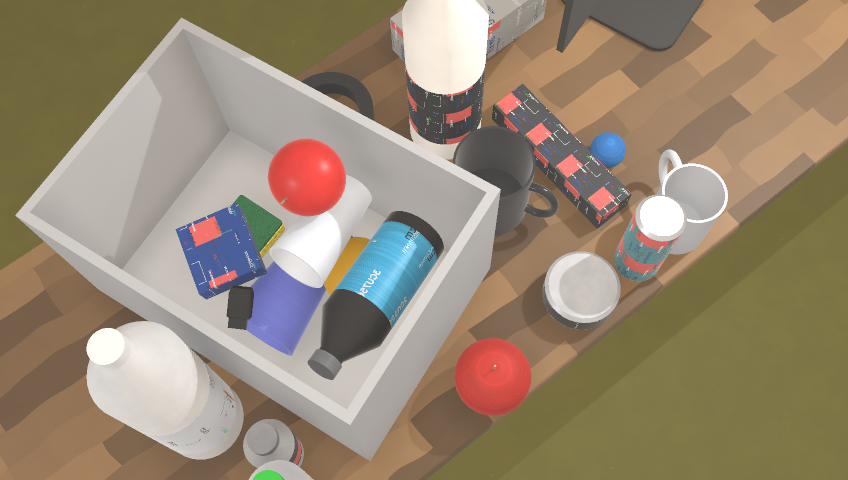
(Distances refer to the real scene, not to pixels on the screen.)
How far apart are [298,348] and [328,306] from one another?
0.596ft

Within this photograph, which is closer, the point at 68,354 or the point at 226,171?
the point at 68,354

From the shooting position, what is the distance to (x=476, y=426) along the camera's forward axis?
988mm

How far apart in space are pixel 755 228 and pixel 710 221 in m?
0.827

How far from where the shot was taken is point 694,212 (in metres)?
1.072

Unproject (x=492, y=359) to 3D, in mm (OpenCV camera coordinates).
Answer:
(71, 125, 938)

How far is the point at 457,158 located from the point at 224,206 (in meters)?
0.294

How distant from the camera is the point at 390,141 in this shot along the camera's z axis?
2.872 feet

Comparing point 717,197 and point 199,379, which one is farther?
point 717,197

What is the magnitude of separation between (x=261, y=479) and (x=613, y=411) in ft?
3.113

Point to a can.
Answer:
(650,237)

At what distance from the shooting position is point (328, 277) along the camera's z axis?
3.116 feet

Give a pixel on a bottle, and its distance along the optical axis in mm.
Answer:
[272, 443], 880 mm

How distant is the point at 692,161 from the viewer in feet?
3.613

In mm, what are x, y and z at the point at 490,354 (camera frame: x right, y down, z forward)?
(70, 120, 942)

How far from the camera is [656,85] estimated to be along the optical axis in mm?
1142

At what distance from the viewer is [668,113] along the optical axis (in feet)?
3.696

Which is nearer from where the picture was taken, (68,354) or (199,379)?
(199,379)

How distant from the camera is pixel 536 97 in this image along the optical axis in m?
1.099
